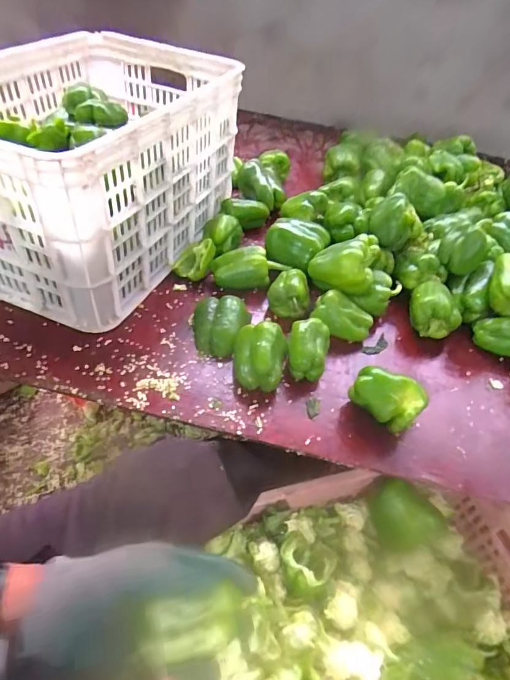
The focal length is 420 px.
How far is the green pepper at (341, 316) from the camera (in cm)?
70.6
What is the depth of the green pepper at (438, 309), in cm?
74.5
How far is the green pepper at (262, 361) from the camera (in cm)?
63.2
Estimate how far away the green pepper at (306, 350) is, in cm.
65.1
